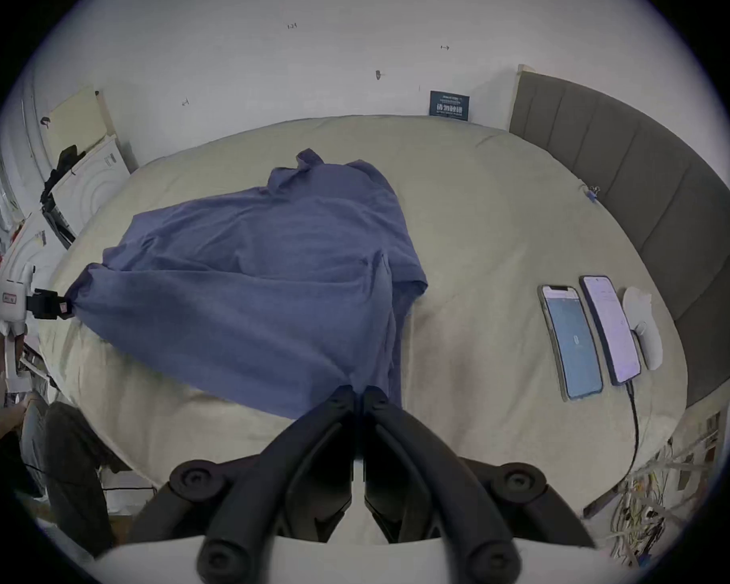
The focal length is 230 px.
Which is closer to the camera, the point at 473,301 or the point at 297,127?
the point at 473,301

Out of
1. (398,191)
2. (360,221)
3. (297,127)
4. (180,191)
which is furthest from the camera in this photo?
(297,127)

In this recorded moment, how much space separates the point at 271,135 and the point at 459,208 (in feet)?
2.330

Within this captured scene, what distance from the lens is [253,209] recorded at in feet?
0.945

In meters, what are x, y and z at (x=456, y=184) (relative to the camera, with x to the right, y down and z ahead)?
(0.160, -0.187, 0.347)

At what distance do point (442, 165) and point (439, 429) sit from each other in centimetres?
44.4

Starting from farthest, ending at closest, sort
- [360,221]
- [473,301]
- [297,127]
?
1. [297,127]
2. [360,221]
3. [473,301]

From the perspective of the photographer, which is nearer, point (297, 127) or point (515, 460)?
point (515, 460)

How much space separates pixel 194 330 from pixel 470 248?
0.324 m

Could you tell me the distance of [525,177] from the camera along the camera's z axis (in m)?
0.366

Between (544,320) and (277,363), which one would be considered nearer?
(277,363)

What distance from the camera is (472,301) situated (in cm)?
22.0

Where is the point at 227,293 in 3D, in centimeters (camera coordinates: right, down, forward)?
(-13.9, 0.2, 20.4)

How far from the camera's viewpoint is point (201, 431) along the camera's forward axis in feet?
0.498

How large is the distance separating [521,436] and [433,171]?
0.421m

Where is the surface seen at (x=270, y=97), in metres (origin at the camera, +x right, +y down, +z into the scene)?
(-0.419, -0.863, 0.704)

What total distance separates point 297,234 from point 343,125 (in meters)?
0.615

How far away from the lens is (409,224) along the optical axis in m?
0.288

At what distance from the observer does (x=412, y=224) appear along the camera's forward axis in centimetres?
28.8

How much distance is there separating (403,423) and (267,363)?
0.136m

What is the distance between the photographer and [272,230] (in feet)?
0.849

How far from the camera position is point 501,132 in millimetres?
615

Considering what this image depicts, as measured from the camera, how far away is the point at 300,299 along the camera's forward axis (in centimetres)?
20.1
